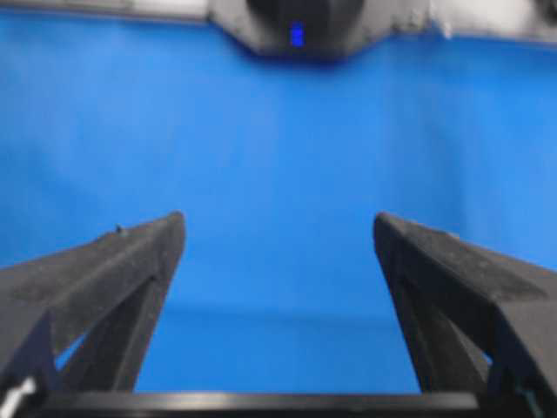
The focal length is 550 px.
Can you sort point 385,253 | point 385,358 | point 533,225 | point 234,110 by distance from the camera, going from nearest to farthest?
1. point 385,253
2. point 385,358
3. point 533,225
4. point 234,110

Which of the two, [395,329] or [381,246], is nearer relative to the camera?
[381,246]

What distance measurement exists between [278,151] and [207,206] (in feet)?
0.27

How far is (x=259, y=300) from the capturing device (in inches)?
15.25

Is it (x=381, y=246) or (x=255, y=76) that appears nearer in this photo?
(x=381, y=246)

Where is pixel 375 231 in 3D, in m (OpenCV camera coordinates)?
(0.031, 0.008, 0.162)

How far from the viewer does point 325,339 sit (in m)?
0.37

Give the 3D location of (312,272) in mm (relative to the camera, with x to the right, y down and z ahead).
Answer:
(31, 49, 404)

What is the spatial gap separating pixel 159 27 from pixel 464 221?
1.158 ft

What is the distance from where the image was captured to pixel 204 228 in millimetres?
422

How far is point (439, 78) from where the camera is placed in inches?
21.29

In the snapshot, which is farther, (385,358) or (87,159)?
(87,159)

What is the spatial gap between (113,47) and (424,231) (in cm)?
47.8

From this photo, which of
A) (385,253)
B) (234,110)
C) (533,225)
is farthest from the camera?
(234,110)

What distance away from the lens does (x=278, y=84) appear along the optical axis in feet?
1.72

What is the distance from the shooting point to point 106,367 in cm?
12.6

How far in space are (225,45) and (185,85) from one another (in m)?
0.07

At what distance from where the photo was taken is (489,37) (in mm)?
560

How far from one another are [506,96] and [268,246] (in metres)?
0.29

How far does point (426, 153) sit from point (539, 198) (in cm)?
9.9

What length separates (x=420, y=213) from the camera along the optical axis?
44.0 cm

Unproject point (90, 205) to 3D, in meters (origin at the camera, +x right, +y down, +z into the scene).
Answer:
(-0.139, 0.000, 0.429)

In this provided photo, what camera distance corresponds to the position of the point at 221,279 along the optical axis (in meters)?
0.40
